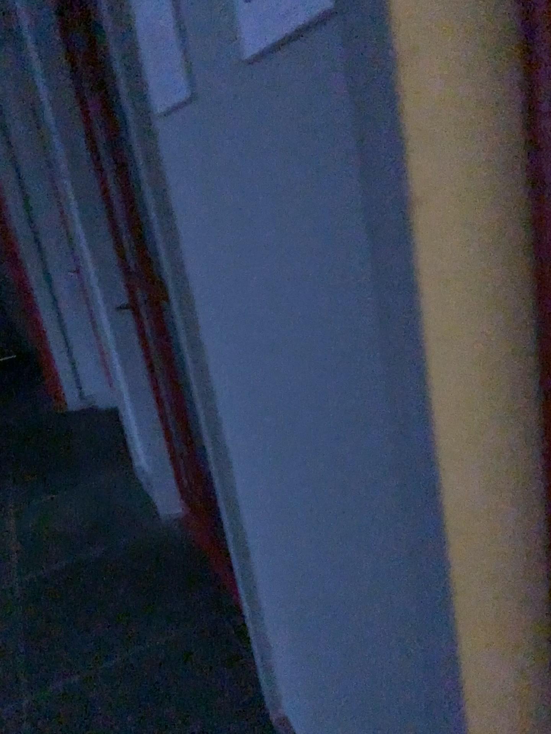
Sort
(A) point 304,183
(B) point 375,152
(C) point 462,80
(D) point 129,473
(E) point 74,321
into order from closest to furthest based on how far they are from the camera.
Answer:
(C) point 462,80
(B) point 375,152
(A) point 304,183
(D) point 129,473
(E) point 74,321

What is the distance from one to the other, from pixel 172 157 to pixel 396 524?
2.45 ft

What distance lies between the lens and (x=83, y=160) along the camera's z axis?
223cm

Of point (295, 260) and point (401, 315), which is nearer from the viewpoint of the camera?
point (401, 315)

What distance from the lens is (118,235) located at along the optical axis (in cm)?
214

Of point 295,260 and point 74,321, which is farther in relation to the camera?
point 74,321

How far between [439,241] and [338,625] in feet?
2.40

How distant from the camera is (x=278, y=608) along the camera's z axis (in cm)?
133

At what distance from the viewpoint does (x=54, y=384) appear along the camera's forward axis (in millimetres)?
4449

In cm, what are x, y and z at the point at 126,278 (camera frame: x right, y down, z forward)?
(-54, -30, 224)

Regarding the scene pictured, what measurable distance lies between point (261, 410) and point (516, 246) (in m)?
0.63

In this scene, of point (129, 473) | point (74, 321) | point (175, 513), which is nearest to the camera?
point (175, 513)

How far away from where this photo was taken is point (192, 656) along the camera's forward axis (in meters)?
1.89

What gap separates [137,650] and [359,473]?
154 cm

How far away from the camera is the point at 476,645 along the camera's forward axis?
0.58m

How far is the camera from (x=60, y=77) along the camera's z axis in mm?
2193

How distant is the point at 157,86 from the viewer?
1046mm

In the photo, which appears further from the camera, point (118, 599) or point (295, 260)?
point (118, 599)

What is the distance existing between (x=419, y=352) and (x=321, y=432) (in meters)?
0.35

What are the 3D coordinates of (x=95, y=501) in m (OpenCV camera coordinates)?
(-0.87, 0.70, 2.98)

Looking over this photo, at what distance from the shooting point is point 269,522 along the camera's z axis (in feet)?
3.94

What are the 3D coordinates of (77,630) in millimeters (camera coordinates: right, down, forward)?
(-675, 934, 2100)

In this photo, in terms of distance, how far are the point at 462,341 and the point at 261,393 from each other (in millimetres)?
559
